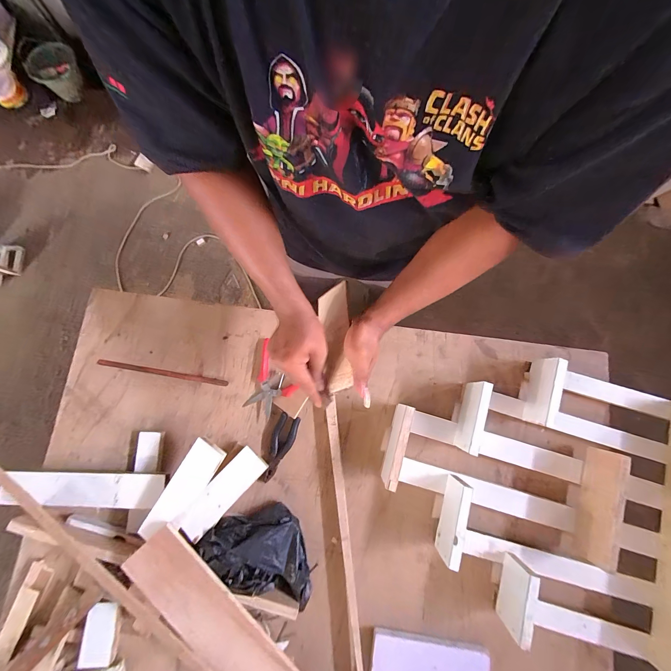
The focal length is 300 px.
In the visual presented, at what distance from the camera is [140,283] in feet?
4.595

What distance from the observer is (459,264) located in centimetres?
38.7

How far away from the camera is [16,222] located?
1.457 metres

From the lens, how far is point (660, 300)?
1.272 meters

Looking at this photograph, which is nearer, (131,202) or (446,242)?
(446,242)

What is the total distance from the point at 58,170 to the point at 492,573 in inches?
89.98

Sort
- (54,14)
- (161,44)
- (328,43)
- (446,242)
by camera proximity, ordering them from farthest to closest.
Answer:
1. (54,14)
2. (446,242)
3. (161,44)
4. (328,43)

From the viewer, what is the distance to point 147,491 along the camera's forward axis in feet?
1.933

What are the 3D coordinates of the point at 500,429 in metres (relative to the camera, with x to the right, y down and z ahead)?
(0.362, 0.207, 0.656)

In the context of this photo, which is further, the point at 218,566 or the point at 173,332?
the point at 173,332

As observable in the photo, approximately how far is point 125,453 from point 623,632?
41.88 inches

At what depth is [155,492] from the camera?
1.944ft

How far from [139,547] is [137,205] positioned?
1.620 m

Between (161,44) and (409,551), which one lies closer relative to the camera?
(161,44)

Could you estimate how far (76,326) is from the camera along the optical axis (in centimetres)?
146.1

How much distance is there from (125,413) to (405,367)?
24.58 inches

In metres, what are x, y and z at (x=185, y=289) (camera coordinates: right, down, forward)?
(-0.695, -0.215, 1.385)

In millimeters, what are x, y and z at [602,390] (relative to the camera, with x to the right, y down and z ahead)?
(561, 115, 629)

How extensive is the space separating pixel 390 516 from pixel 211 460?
382 millimetres

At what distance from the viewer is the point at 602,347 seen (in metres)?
1.325

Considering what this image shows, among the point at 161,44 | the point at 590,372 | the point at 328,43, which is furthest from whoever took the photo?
the point at 590,372

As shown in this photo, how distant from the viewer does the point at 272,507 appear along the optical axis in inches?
24.18

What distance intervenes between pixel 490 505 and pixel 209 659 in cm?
58.7
